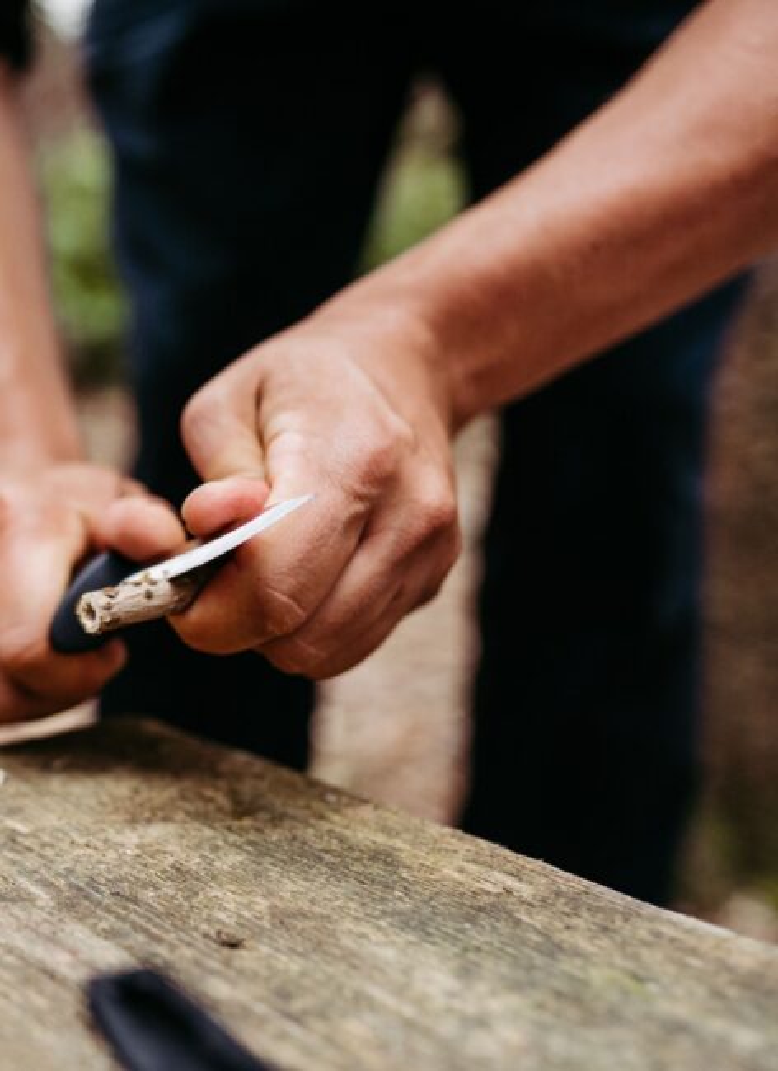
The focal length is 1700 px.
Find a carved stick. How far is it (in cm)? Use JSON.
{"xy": [139, 600], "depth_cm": 54.0}
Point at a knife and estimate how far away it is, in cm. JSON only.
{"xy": [145, 584], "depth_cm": 53.9}
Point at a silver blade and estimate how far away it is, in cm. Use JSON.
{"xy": [220, 542], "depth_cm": 52.8}
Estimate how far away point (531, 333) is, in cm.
62.2
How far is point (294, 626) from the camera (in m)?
0.557
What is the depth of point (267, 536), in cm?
54.0
